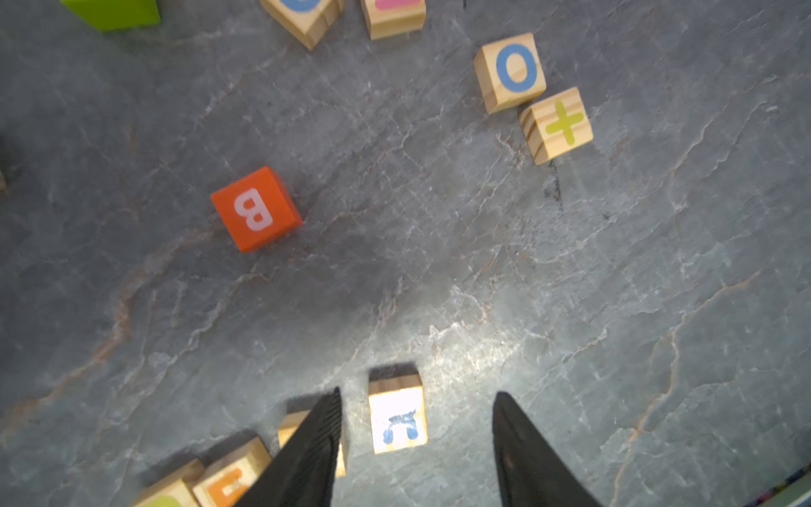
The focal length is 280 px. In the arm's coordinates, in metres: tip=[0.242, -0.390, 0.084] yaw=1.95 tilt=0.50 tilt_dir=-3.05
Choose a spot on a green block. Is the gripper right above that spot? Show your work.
Green block: pixel (125, 18)
Where the gripper would land: (388, 346)
Offset right in the image ≈ -0.126 m
Offset up in the image ≈ 0.155 m
Image right, in the arm's axes = (cos(yaw), sin(yaw)) = (cos(1.95), sin(1.95)) = (-0.370, 0.929)
Image up, in the arm's axes = (-sin(yaw), cos(yaw)) = (-0.929, -0.370)
Move = offset right × image right + offset up × image up = -0.126 × (-0.370, 0.929) + 0.155 × (-0.929, -0.370) = (-0.097, -0.174) m
New position = tip + move = (0.242, -0.390) + (-0.097, -0.174) = (0.145, -0.564) m
Distance to move = √((-0.097)² + (-0.174)²) = 0.199 m
Lined up (within 0.02 m)? 0.199 ≥ 0.02, so no
